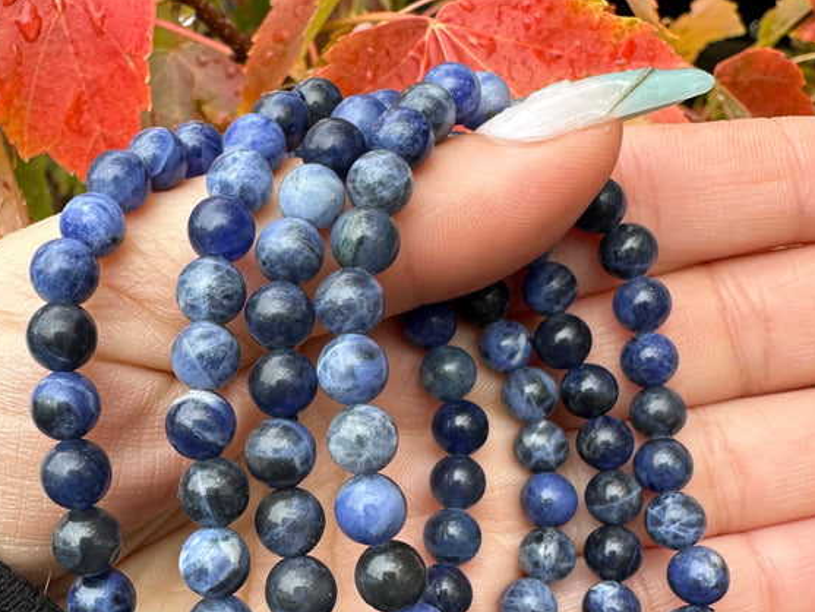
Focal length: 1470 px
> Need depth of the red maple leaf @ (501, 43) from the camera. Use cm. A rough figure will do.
23
